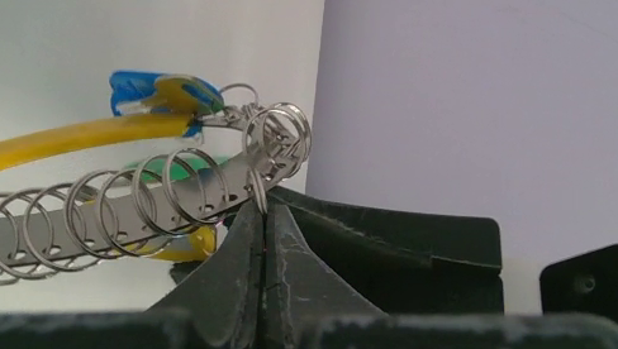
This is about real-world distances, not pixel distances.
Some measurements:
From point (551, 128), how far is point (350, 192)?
Around 0.298 meters.
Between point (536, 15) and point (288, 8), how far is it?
Around 0.363 meters.
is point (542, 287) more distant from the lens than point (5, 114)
No.
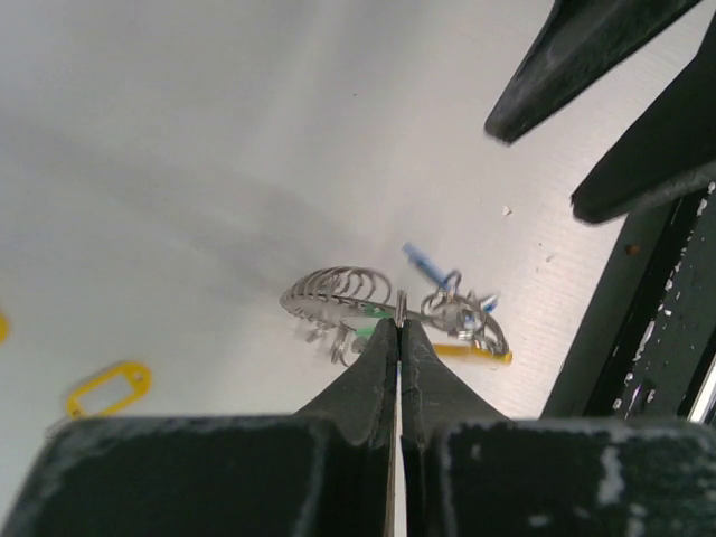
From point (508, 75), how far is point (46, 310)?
Around 0.301 meters.
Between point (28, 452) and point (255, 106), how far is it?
Around 0.241 meters.
